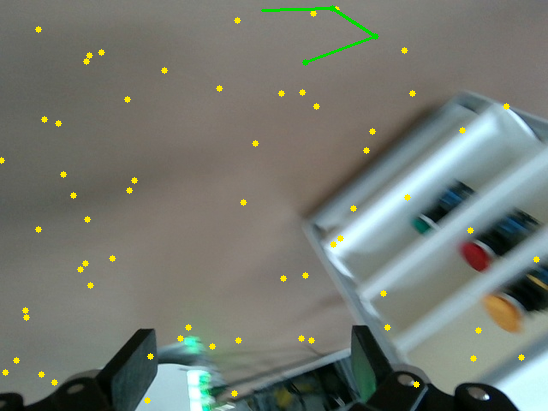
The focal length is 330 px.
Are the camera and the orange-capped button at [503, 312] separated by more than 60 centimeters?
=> No.
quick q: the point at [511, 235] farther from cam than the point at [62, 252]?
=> No.
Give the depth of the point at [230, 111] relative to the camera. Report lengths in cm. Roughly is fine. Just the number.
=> 37
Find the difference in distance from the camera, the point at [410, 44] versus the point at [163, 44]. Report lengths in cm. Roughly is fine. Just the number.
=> 7
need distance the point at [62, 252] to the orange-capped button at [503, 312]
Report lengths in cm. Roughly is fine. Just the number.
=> 49
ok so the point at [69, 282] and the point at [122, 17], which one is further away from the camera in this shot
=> point at [69, 282]
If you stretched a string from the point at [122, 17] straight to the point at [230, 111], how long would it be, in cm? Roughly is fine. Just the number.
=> 13
